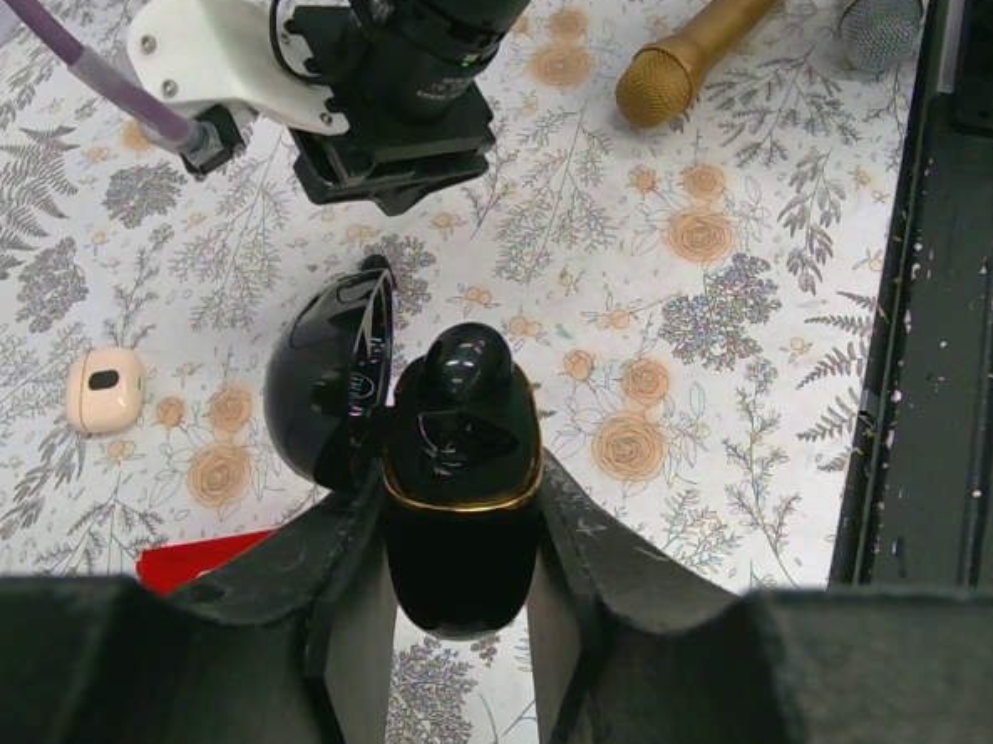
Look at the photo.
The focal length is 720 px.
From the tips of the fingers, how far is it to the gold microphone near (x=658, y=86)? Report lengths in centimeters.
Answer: 37.9 centimeters.
